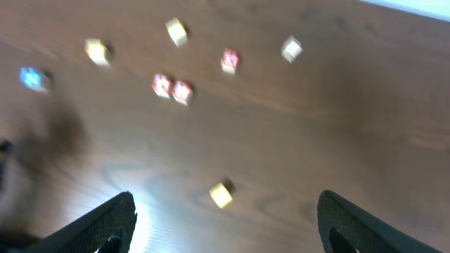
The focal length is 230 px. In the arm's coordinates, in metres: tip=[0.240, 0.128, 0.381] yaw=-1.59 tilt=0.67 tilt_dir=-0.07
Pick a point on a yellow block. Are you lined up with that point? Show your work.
Yellow block: at (221, 195)
Where the gripper would land if lowered straight down: (215, 186)
Gap right in the picture: about 0.010 m
Gap up in the picture: about -0.018 m
Picture right, in the arm's axes = (cos(yaw), sin(yaw)) = (cos(-1.59), sin(-1.59)) = (-0.019, -1.000)
Picture up, in the arm's axes = (-sin(yaw), cos(yaw)) = (1.000, -0.019)
Move = gap right * picture right + gap up * picture up = 0.010 * (-0.019, -1.000) + (-0.018) * (1.000, -0.019) = (-0.018, -0.010) m
Target = tip + move = (0.240, 0.128) + (-0.018, -0.010) = (0.222, 0.118) m
Length of the move = sqrt((-0.018)^2 + (-0.010)^2) = 0.021 m
Lined up (within 0.02 m)? 0.021 >= 0.02, so no
